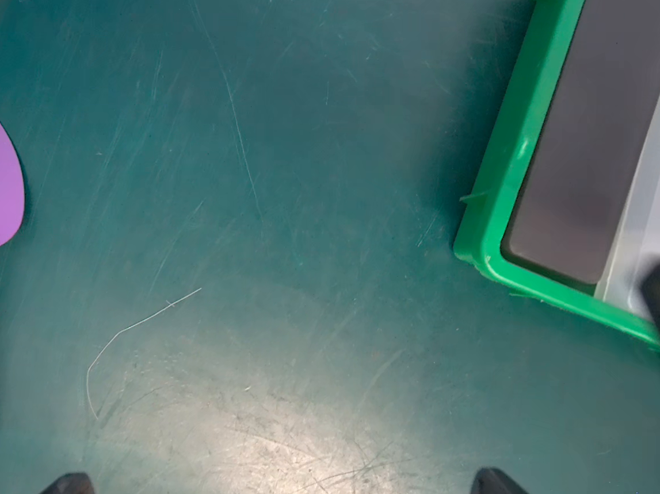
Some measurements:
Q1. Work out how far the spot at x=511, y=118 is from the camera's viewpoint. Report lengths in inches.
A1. Looking through the camera, the spot at x=511, y=118 is about 10.5 inches away.

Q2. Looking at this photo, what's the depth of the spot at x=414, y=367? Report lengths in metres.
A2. The spot at x=414, y=367 sits 0.296 metres from the camera.

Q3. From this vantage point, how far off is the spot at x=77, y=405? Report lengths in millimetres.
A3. The spot at x=77, y=405 lies at roughly 242 millimetres from the camera.

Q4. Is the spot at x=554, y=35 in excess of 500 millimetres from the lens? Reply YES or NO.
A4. NO

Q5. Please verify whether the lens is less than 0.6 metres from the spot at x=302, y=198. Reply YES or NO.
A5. YES

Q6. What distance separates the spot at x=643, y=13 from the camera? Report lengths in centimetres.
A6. Looking through the camera, the spot at x=643, y=13 is about 27.7 centimetres away.

